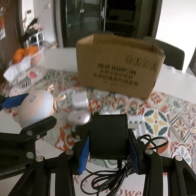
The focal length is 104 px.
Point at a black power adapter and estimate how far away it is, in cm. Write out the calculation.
Location: (108, 134)
Edge pixels: (90, 137), (128, 137)
Apparent size = 128 - 90 = 38 px
Physical size ~ 4.0 cm
Depth = focal length * physical size / apparent size = 104 * 4.0 / 38 = 10.9 cm
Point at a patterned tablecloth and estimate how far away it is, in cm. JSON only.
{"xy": [182, 124], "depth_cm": 26.4}
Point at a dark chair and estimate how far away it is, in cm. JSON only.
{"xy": [167, 52], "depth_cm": 61.0}
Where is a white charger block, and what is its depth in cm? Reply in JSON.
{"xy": [80, 99], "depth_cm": 26.9}
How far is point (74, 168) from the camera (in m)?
0.06
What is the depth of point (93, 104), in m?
0.30
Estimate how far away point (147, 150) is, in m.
0.08
